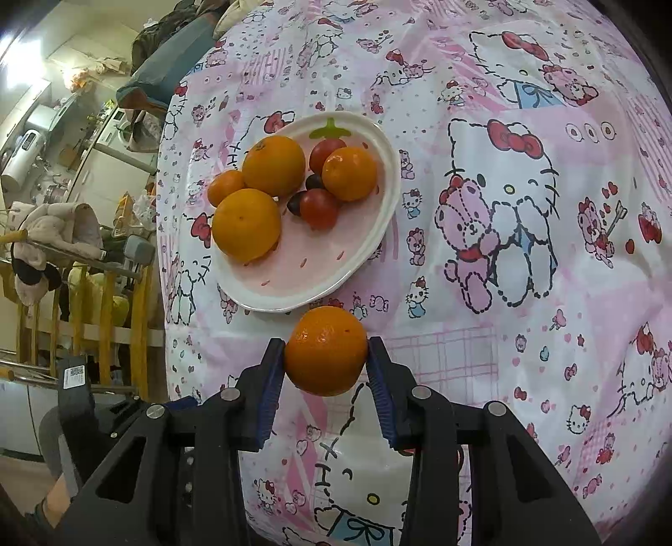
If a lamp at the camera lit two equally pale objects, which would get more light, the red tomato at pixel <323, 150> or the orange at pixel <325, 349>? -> the orange
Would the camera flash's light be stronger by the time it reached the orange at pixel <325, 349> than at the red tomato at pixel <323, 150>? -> yes
